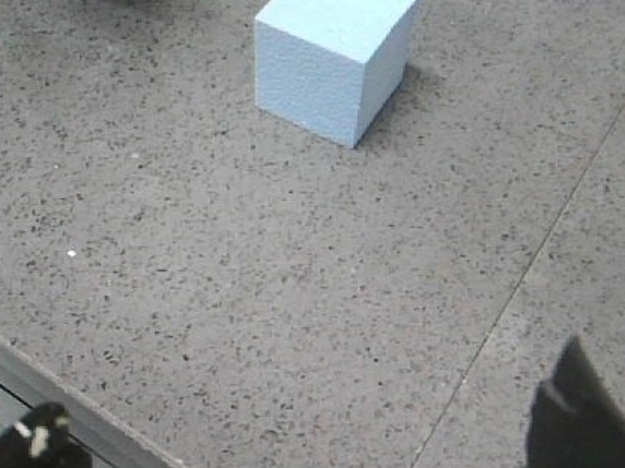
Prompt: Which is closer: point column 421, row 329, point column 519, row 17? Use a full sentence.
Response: Depth-wise, of point column 421, row 329 and point column 519, row 17, the nearer is point column 421, row 329.

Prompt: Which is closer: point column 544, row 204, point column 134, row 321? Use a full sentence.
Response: Depth-wise, of point column 544, row 204 and point column 134, row 321, the nearer is point column 134, row 321.

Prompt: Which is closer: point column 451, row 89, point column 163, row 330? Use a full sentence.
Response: Depth-wise, of point column 451, row 89 and point column 163, row 330, the nearer is point column 163, row 330.

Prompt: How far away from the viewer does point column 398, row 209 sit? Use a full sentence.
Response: Judging by eye, point column 398, row 209 is 36.4cm from the camera.

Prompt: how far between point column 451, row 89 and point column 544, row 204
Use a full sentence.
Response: The distance from point column 451, row 89 to point column 544, row 204 is 8.6cm.

